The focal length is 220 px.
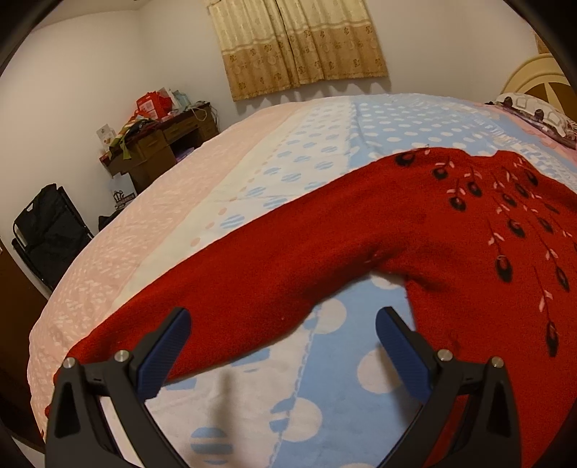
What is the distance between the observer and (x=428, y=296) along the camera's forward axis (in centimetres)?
12.0

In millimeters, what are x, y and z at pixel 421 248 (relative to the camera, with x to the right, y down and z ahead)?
(104, 2, 141)

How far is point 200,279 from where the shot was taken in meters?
0.19

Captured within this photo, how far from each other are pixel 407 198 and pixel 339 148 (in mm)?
210

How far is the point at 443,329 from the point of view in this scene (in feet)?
0.33

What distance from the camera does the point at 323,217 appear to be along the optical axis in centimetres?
21.0

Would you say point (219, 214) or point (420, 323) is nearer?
point (420, 323)

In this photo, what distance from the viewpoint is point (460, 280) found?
11.6 centimetres

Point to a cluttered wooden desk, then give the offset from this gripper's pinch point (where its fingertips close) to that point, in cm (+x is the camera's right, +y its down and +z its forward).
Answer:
(162,144), offset (-96.5, -84.5, 130.4)

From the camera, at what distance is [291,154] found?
1.288ft

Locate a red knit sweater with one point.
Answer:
[450,229]

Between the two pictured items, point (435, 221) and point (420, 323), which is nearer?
point (420, 323)

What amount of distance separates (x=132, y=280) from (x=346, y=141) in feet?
1.39

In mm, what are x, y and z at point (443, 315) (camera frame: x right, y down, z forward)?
(101, 44, 106)

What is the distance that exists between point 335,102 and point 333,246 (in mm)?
820

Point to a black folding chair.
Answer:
[49,229]

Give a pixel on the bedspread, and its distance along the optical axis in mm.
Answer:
(318, 151), 374 mm

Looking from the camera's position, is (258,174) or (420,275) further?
(258,174)

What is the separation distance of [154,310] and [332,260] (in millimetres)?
161

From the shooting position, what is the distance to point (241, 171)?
38.6 cm

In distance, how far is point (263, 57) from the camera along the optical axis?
58.86 inches
